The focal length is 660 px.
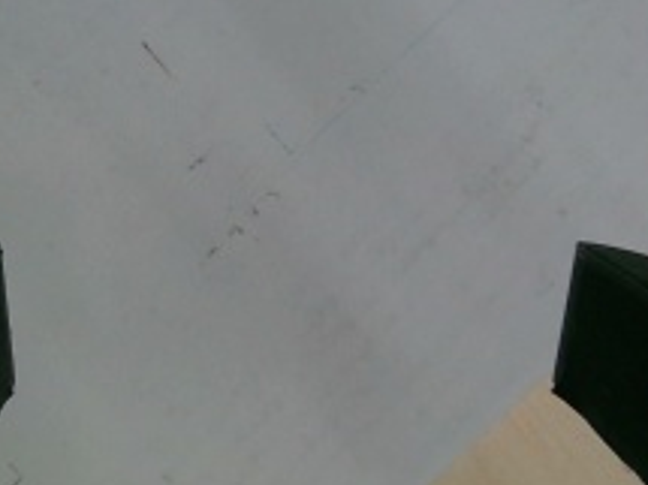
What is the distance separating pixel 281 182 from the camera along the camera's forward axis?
9.19 inches

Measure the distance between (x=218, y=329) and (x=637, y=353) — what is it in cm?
16.4

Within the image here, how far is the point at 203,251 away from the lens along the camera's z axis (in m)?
0.229

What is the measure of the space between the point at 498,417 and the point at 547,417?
34mm

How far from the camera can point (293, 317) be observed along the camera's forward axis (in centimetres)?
23.5

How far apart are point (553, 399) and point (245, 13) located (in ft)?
0.623

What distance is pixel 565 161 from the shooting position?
0.253 meters

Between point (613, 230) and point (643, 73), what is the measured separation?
5.8 cm

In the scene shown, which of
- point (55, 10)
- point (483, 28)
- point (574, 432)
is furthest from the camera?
point (574, 432)

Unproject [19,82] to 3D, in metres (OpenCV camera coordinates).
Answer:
(-0.106, -0.056, 0.215)

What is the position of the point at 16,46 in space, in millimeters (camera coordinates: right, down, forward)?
(-107, -69, 214)

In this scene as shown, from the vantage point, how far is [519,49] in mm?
249

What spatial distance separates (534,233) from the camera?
9.91 inches

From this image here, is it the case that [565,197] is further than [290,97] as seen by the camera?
Yes

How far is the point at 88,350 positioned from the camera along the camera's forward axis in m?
0.222

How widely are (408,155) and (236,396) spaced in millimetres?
106

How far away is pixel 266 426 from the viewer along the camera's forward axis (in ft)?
0.768

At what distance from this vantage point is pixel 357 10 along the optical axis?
23.8 centimetres

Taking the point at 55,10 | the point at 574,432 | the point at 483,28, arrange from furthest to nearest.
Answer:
the point at 574,432 > the point at 483,28 > the point at 55,10

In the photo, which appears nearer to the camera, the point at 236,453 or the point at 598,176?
the point at 236,453

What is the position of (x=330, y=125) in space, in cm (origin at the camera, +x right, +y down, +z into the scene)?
(0.1, -4.2, 23.6)

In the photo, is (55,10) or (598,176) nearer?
(55,10)

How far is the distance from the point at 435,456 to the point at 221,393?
81 millimetres
